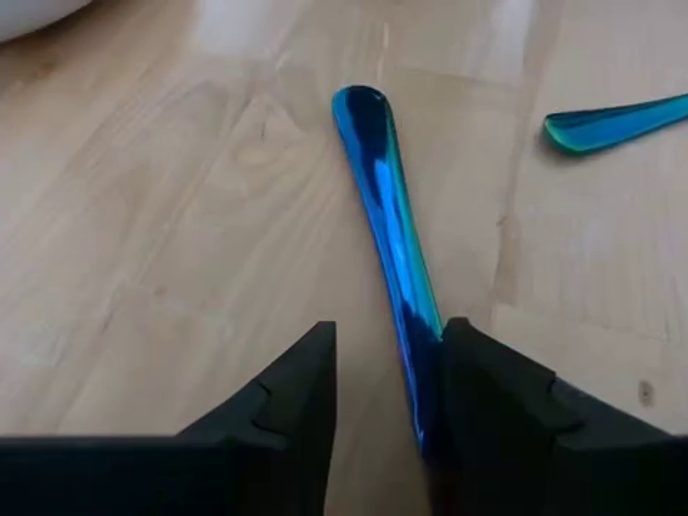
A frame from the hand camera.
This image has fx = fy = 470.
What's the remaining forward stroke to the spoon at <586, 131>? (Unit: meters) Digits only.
0.044
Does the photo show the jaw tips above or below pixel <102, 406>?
above
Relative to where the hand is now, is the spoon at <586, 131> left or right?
right
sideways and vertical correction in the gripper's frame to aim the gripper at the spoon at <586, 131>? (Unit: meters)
right 0.061 and up 0.044
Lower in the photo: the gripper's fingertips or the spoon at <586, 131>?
the gripper's fingertips
